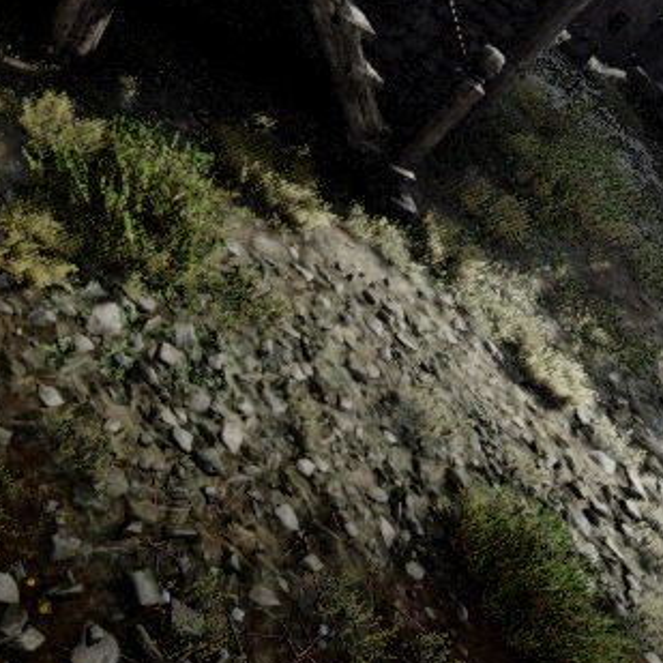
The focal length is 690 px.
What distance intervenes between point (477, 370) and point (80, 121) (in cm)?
405

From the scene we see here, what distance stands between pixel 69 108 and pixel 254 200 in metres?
1.76

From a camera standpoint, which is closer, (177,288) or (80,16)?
(177,288)

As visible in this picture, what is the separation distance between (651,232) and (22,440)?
11.7 metres

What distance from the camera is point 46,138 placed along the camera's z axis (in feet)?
14.7

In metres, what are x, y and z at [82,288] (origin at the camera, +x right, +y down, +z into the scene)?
(-1.48, -0.26, 3.86)

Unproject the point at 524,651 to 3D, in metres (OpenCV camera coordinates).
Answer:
(1.05, 1.82, 4.41)

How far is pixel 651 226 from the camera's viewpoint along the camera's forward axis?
12385mm

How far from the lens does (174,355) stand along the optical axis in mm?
4033

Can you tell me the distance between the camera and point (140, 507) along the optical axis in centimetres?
328

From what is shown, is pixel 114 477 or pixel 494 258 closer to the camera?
pixel 114 477

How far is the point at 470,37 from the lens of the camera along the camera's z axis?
8.68m

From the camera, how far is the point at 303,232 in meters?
6.16

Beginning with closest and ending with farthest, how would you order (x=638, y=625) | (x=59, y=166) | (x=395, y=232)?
(x=59, y=166) → (x=638, y=625) → (x=395, y=232)

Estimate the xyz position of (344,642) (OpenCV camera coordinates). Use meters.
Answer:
(0.03, 1.50, 3.55)

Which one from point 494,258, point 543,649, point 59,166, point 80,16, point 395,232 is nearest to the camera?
point 59,166

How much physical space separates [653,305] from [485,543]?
6.22m

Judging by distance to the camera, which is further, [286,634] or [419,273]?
[419,273]

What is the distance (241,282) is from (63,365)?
1783 mm

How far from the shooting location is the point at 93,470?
10.4 ft

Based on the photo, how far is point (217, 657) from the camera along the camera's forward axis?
120 inches

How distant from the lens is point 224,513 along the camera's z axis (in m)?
3.60

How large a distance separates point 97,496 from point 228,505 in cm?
76
